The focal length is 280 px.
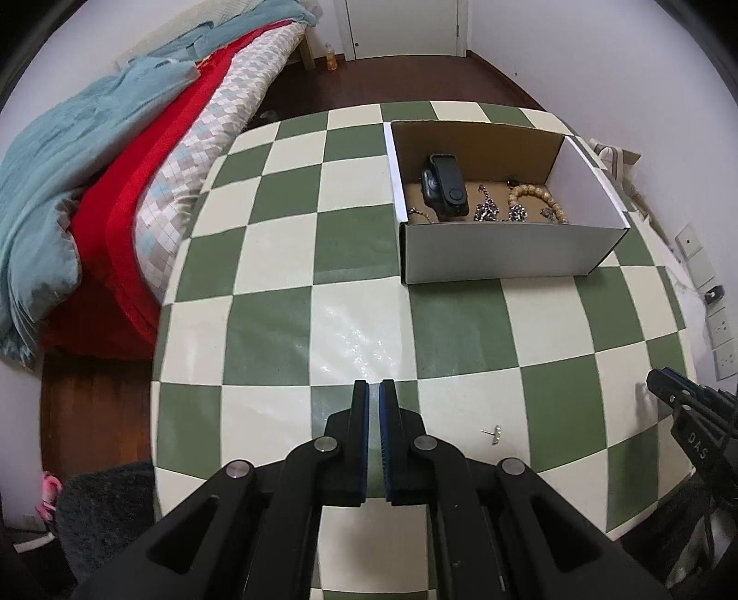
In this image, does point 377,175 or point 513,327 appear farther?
point 377,175

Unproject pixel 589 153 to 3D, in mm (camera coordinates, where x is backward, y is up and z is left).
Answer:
(-275, 236, -324)

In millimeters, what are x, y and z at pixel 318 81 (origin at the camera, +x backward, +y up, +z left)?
(-1351, 1496, 343)

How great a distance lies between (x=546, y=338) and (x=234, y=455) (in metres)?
0.256

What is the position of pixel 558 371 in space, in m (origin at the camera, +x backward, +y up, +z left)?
(-0.178, -0.045, -0.143)

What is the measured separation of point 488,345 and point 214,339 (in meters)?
0.222

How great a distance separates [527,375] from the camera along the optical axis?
0.594 feet

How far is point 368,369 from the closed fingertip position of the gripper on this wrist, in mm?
65

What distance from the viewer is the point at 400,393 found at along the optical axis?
0.187 metres

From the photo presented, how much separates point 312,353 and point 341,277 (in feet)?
0.217

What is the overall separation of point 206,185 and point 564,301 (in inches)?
17.05

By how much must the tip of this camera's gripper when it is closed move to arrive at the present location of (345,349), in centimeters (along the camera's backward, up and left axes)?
(-7.2, 0.9, 1.8)

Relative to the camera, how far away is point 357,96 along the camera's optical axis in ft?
3.886

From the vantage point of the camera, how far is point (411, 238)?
0.538 feet

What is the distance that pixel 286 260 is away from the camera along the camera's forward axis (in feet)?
0.787

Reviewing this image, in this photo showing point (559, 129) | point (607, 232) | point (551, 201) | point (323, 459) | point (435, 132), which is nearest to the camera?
point (323, 459)

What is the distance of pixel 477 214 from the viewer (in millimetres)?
234

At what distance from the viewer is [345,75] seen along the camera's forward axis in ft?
4.444

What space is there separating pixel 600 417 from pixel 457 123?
27.2 cm

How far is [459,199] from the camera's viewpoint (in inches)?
7.55

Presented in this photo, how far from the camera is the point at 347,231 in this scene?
245 mm

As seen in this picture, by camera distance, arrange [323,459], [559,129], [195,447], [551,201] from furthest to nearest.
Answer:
[559,129] > [551,201] > [195,447] > [323,459]

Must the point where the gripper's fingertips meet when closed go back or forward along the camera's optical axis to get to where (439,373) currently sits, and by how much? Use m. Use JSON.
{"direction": "forward", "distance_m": 0.059}

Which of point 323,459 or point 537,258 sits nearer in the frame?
point 323,459

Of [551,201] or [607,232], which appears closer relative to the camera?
[607,232]

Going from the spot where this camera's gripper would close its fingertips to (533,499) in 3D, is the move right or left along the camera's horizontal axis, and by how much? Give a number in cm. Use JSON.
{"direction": "right", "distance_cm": 4.2}

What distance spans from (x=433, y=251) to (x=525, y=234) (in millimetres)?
62
